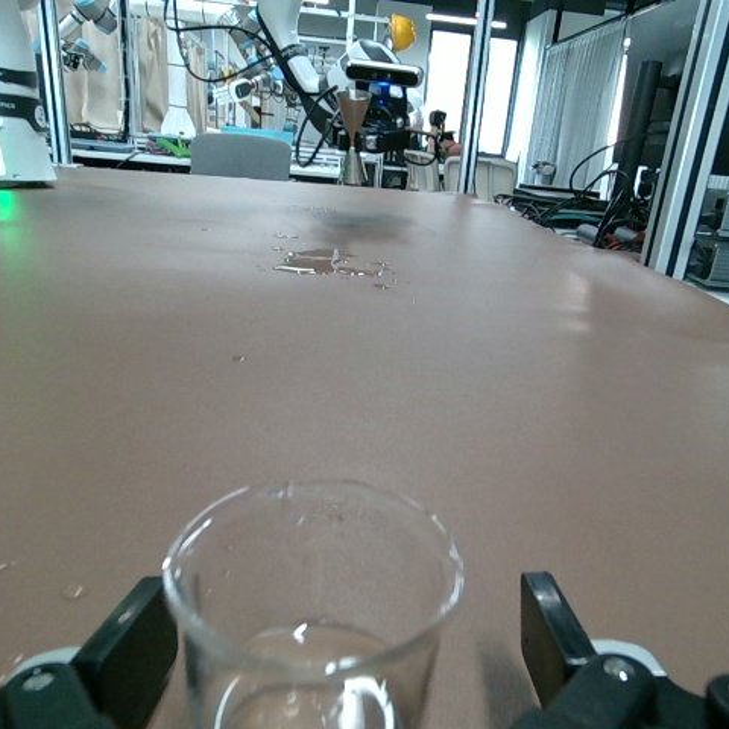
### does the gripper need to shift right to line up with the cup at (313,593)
no

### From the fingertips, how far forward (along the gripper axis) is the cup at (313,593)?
11 mm

